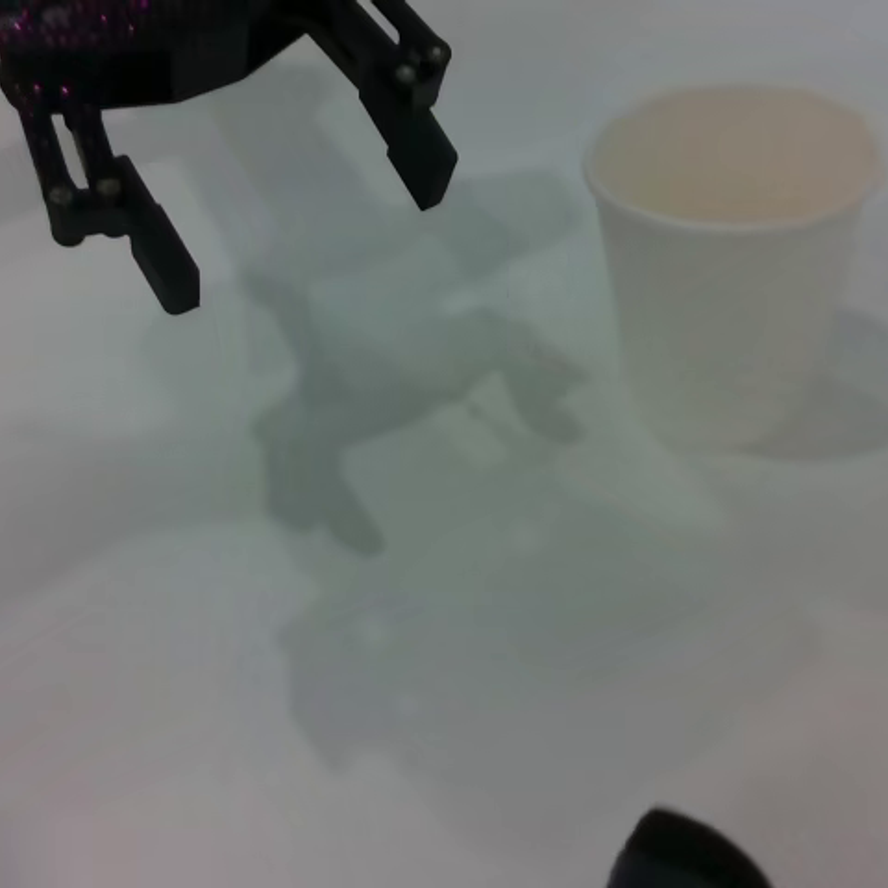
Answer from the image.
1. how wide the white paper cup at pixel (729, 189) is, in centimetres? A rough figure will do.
6 cm
